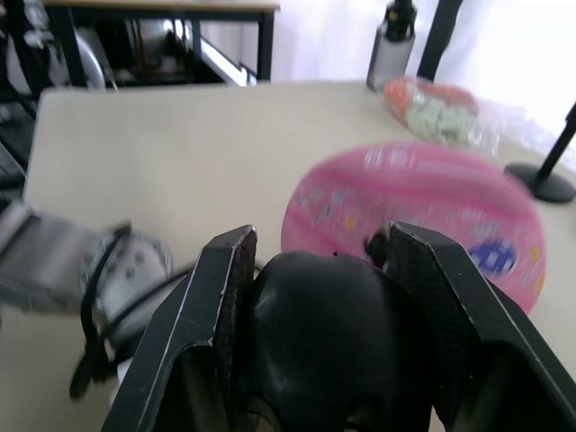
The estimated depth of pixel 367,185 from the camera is 25 cm.
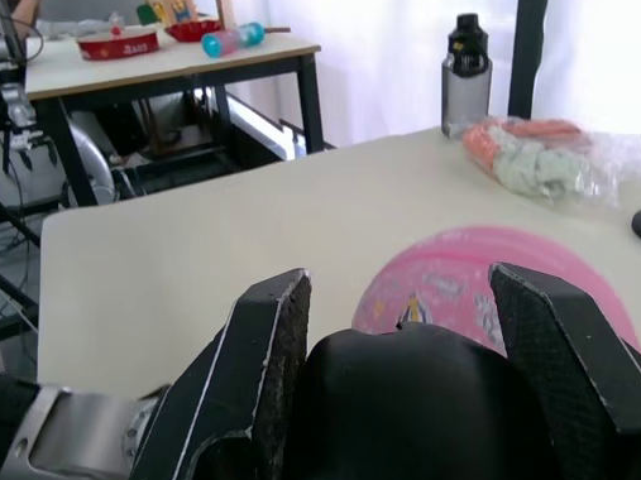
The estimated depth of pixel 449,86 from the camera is 82 cm.
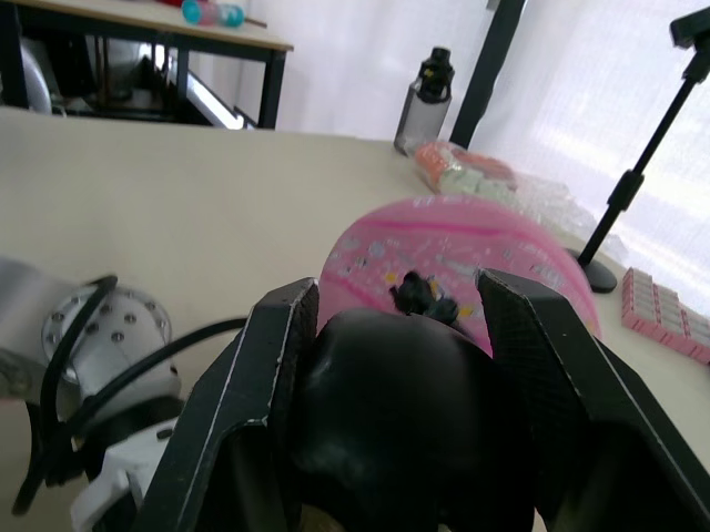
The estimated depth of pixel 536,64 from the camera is 88 cm.
